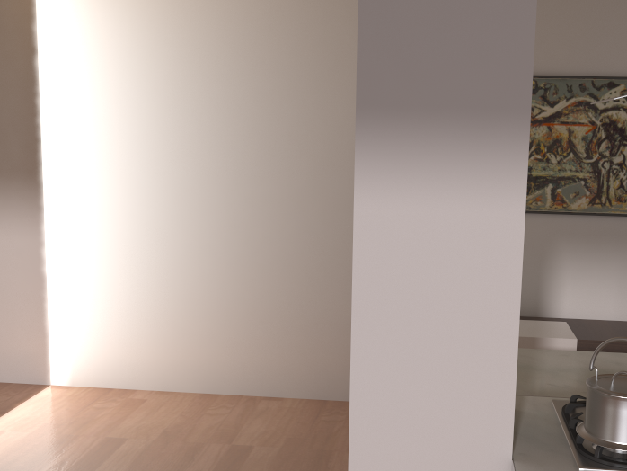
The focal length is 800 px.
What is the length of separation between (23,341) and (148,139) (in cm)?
157

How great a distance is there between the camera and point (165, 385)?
5190 mm

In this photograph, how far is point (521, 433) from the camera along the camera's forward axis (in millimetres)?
2062

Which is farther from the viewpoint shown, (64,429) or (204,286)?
(204,286)

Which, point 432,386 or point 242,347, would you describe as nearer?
point 432,386

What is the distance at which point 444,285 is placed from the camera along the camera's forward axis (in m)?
1.87

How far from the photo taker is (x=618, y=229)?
4.60m

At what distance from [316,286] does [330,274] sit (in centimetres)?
11

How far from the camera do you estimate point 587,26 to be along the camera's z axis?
4.49 metres

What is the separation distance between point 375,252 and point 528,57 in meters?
0.56

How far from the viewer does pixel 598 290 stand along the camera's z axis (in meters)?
4.66

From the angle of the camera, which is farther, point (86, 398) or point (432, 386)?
point (86, 398)

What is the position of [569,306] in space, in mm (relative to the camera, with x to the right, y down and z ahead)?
(1542, 425, 4705)

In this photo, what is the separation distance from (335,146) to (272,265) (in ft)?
2.74

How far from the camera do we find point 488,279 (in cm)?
185

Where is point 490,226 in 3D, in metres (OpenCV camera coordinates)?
(0.41, -0.02, 1.83)

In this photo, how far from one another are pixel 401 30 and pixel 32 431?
3569mm

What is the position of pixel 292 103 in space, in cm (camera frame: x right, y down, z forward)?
(-12, -79, 483)

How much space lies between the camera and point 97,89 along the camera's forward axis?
16.4 feet

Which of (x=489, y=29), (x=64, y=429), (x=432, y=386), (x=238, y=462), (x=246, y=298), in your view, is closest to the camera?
(x=489, y=29)

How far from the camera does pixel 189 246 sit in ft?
16.6

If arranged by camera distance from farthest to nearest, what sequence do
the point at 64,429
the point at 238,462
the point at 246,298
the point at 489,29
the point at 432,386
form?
the point at 246,298, the point at 64,429, the point at 238,462, the point at 432,386, the point at 489,29

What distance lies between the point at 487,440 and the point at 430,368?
0.23 meters
